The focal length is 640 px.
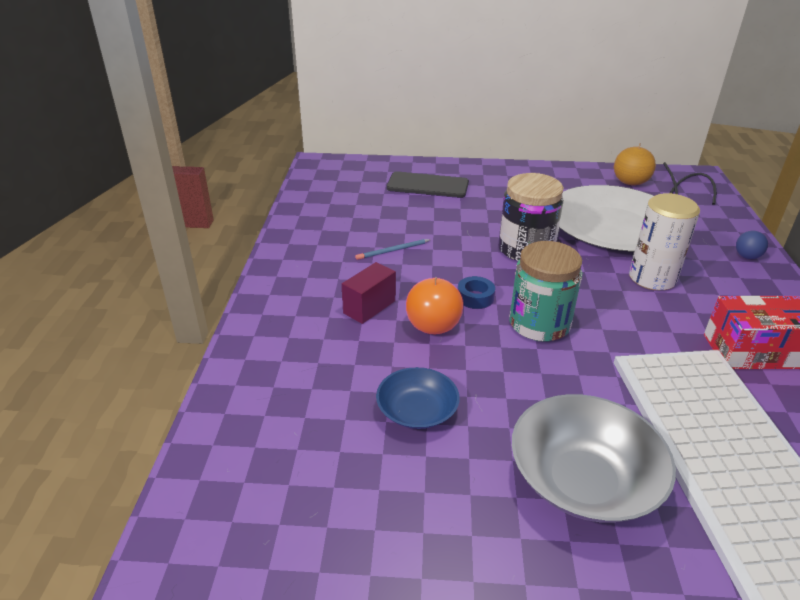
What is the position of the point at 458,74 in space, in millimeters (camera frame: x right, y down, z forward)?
(117, -449, 1277)

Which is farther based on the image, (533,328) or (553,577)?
(533,328)

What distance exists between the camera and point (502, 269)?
94.2 centimetres

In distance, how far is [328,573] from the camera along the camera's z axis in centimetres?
55.8

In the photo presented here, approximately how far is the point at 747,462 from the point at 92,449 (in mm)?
1765

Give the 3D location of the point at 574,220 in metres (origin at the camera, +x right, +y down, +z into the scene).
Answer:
(0.286, -0.130, 1.051)

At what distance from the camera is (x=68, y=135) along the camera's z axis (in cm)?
287.2

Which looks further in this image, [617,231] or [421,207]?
[421,207]

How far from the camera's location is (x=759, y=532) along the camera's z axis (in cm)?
57.5

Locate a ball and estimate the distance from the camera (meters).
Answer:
(752, 244), 0.943 meters

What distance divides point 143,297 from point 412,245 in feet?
5.860

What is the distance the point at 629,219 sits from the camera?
105.7cm

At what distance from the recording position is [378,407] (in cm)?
71.7

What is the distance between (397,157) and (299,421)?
69.9cm

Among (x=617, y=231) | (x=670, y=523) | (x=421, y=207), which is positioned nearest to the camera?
(x=670, y=523)

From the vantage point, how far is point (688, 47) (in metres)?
1.222

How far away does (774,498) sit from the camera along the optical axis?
604 mm

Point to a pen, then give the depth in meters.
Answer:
[391, 249], 0.973 meters

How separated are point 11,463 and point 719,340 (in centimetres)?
186.6
